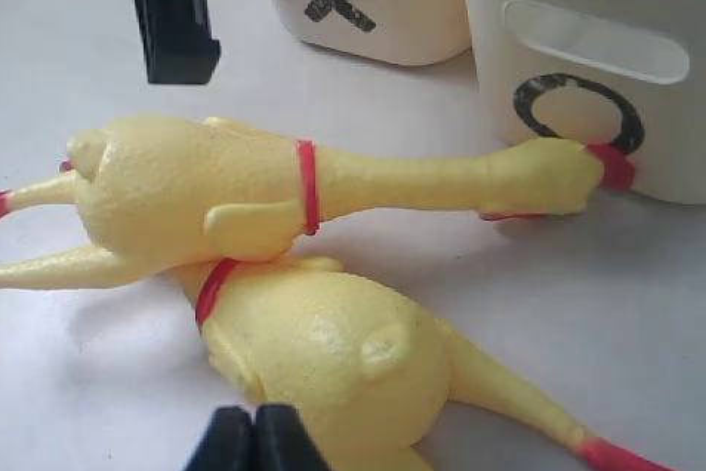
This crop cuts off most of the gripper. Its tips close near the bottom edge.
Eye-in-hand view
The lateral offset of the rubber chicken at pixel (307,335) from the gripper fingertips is 1 inch to the right.
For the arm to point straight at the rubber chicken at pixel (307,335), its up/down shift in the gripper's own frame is 3 inches down.
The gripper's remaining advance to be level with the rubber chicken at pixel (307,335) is 7 inches.
